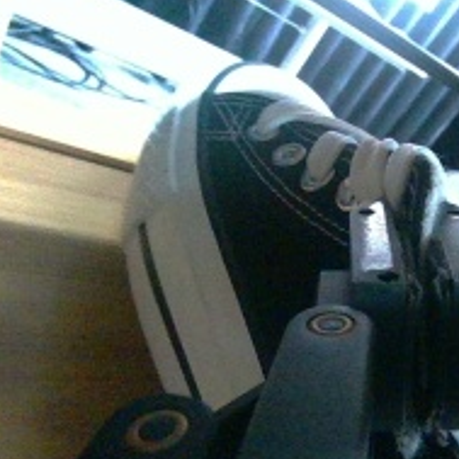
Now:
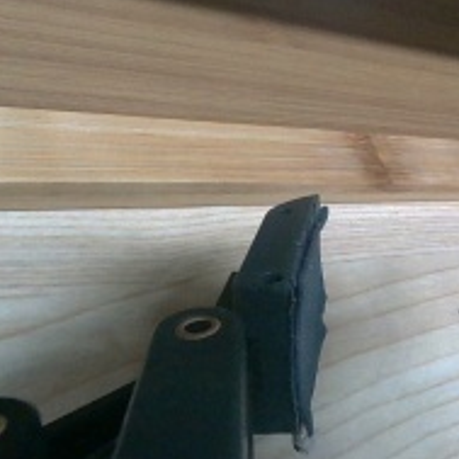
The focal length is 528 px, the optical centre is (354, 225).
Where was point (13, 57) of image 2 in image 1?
out of view
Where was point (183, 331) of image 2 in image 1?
on the gripper
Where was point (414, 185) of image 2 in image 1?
out of view
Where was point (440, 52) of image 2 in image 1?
out of view
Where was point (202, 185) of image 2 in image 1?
out of view
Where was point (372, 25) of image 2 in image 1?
out of view
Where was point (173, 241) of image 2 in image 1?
out of view
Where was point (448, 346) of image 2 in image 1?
out of view
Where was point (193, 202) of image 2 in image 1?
out of view
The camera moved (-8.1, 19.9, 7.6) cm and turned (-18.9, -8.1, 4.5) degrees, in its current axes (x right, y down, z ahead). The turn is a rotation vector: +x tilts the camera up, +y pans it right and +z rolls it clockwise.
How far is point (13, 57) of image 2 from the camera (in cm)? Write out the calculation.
Same point in image 1: out of view, so can't triangulate
Estimated depth ≈ 12.4 cm
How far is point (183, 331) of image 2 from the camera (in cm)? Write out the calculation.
Same point in image 1: it moves with the camera, so can't triangulate
Estimated depth ≈ 7.0 cm
